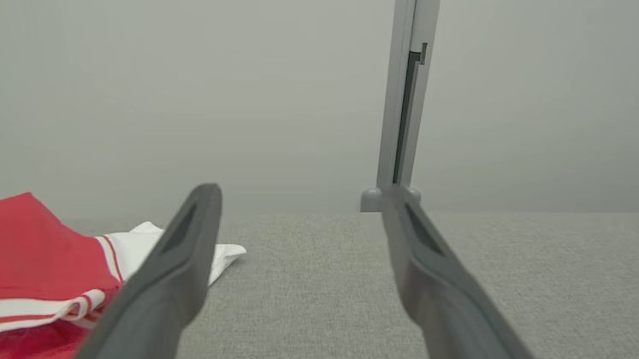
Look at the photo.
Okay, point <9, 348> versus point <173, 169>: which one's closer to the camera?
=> point <9, 348>
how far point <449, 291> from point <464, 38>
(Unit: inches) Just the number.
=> 26.2
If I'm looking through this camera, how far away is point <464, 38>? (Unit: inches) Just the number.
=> 25.9
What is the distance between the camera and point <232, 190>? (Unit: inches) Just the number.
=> 29.6
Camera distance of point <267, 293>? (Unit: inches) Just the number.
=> 13.1
